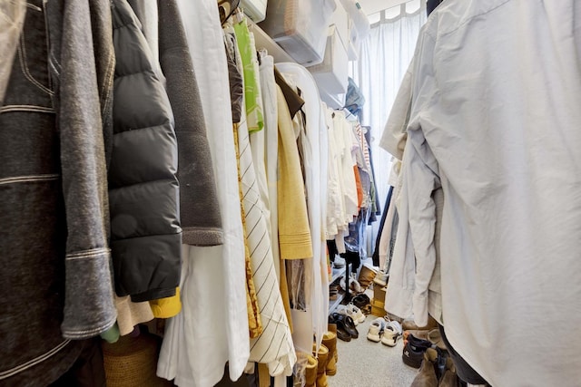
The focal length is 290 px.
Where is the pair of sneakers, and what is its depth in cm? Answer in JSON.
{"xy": [385, 331], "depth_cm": 176.5}
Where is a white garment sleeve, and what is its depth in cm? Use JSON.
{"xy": [420, 215], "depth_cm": 78.0}
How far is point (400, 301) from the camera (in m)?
0.82
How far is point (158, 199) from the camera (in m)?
0.50
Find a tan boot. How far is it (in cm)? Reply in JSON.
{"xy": [331, 352], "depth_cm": 144.1}
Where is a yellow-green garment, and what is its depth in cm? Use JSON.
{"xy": [291, 190], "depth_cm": 88.6}
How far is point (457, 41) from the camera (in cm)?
69.9
